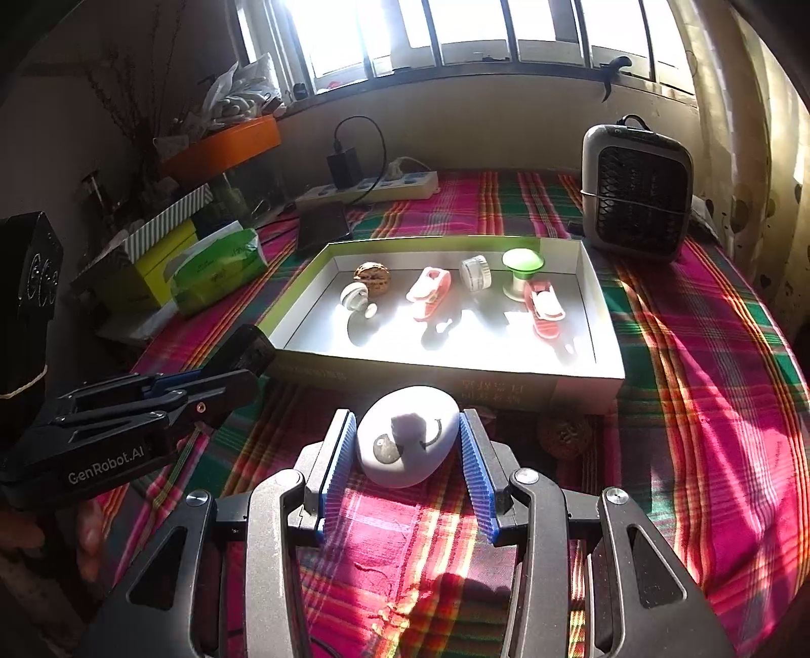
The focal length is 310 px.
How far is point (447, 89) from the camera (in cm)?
42.8
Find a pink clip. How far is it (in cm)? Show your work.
Location: (431, 286)
Edge pixels: (413, 314), (443, 270)
Apparent size = √((443 - 413)² + (314 - 270)²) = 53 px
Real size ≈ 4.3 cm
Depth = focal length · real size / apparent size = 310 · 4.3 / 53 = 25.2 cm
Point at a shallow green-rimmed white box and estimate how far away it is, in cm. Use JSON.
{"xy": [479, 350], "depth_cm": 20.8}
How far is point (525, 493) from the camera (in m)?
0.070
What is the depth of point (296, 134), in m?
0.549
